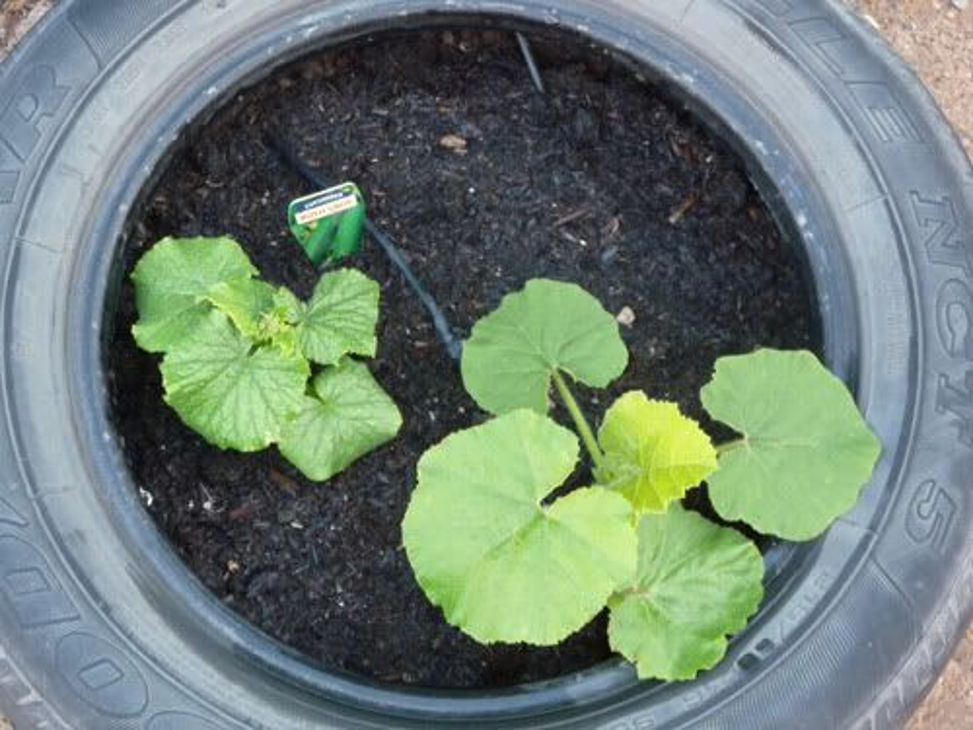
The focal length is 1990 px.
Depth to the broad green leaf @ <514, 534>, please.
1055 millimeters
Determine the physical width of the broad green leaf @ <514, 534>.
122 millimeters
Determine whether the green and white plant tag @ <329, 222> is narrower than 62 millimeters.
yes
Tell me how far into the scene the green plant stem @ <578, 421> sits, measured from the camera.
1138 millimeters
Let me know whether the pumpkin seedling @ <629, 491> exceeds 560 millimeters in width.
no
